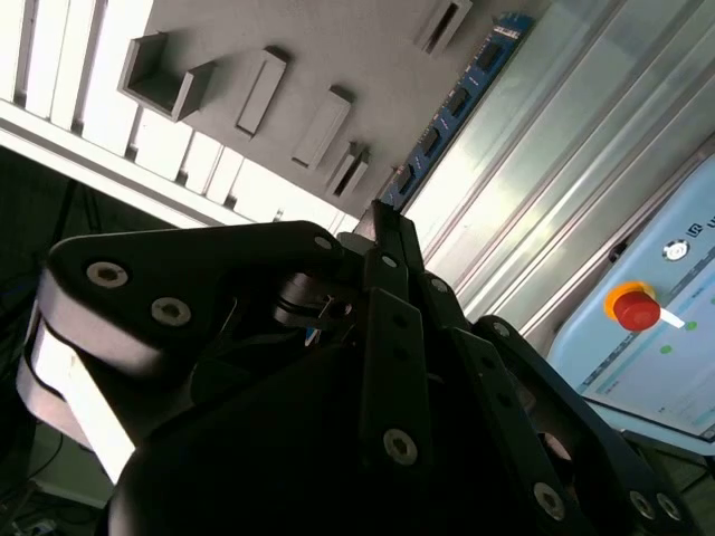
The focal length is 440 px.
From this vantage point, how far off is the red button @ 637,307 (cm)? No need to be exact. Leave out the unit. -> 32
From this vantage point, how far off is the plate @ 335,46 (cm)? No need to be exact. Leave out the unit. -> 28
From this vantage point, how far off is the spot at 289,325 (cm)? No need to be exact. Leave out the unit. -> 11
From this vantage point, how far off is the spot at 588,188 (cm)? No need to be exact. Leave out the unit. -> 33
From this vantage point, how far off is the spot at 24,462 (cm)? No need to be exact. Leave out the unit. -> 180
